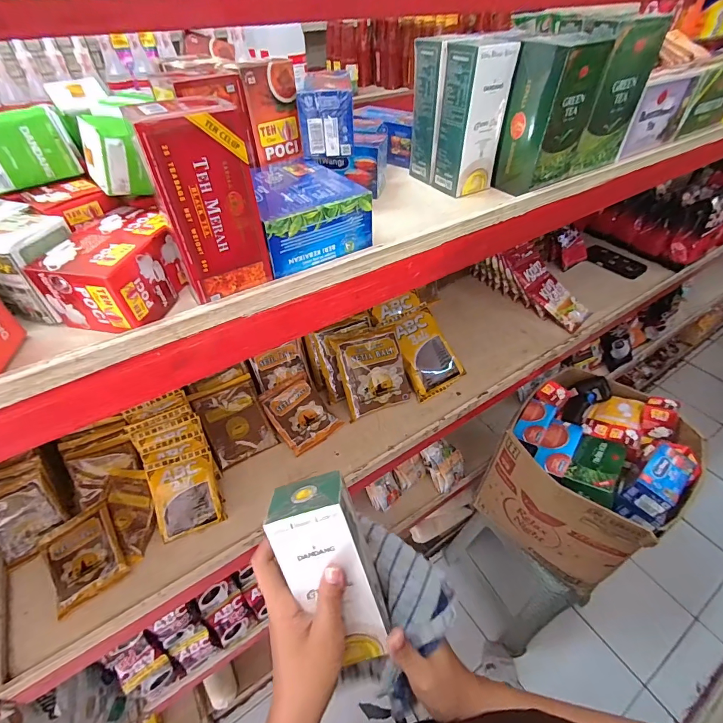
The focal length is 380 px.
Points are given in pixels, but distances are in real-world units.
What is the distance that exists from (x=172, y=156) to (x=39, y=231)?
0.131 m

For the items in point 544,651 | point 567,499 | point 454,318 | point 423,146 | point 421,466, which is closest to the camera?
point 423,146

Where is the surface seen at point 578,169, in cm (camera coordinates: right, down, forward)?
(29.0, -25.6, 50.5)

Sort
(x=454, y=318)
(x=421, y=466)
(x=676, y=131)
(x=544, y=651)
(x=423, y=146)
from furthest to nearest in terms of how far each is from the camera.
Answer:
(x=544, y=651) > (x=421, y=466) > (x=454, y=318) > (x=676, y=131) > (x=423, y=146)

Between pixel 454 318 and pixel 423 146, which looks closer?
pixel 423 146

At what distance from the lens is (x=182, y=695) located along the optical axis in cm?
106.8

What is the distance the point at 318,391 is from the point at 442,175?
458mm

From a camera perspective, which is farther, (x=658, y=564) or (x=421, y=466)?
(x=658, y=564)

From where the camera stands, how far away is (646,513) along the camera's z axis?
26.10 inches

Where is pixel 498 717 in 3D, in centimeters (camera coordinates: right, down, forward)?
(10.2, 26.4, 28.1)

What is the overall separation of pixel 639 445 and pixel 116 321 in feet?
3.086

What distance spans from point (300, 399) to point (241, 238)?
1.508 feet

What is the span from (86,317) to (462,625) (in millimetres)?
1411

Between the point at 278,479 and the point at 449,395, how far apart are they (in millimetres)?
369

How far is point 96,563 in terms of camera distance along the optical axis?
1.769ft

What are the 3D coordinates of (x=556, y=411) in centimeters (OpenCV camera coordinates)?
(43.9, 11.3, 85.2)

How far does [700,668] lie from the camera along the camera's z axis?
1148mm

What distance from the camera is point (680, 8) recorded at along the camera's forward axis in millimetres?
1202

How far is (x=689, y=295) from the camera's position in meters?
1.624

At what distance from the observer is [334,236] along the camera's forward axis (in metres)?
0.352

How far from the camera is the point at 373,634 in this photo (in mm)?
313

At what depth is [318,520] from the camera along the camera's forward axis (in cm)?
28.2

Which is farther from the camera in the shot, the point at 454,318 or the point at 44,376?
the point at 454,318
